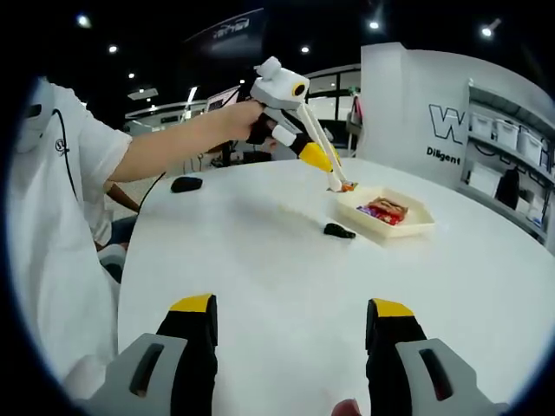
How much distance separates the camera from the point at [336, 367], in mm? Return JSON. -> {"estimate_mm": 102}
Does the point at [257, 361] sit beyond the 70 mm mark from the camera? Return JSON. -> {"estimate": true}
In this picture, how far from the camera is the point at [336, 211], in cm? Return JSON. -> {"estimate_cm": 36.0}
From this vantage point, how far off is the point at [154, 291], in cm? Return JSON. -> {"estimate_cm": 15.5}
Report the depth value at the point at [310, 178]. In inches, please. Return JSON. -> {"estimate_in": 22.7}
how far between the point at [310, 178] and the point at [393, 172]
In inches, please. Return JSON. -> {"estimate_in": 21.8}
